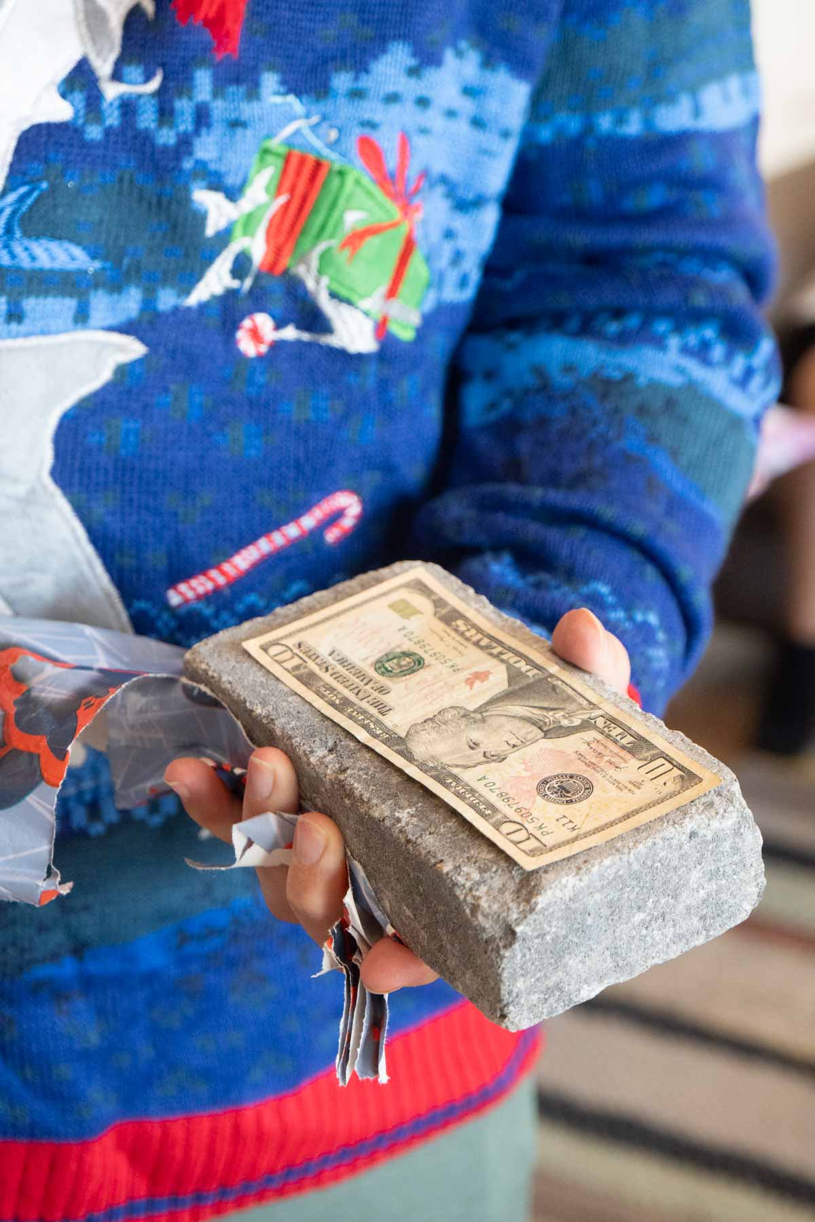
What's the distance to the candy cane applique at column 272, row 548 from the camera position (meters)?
0.64 meters.
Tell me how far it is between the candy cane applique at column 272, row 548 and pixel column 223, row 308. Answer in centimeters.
10 centimeters.
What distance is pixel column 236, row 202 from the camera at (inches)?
23 inches.
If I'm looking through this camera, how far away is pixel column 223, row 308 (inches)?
24 inches.
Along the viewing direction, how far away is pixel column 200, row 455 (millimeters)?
608 millimeters.
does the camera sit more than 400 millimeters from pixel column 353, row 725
Yes.
